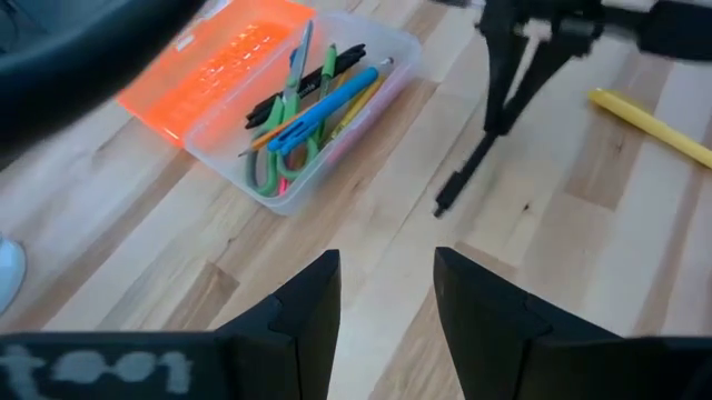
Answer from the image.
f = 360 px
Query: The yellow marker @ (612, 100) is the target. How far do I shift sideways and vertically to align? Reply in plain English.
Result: Needs 20.3 centimetres to the right and 3.5 centimetres up to point at the yellow marker @ (612, 100).
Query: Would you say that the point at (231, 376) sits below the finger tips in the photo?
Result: Yes.
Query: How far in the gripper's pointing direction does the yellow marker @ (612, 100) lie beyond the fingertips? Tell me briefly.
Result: Estimated 21.6 centimetres.
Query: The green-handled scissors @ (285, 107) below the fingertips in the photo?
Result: No.
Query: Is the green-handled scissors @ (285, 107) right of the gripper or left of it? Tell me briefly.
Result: Left, I think.
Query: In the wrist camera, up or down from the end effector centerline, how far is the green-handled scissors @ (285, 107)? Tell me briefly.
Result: Approximately 2.6 centimetres up.
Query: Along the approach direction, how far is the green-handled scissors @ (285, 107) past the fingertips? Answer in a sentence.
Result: It's 25.2 centimetres.
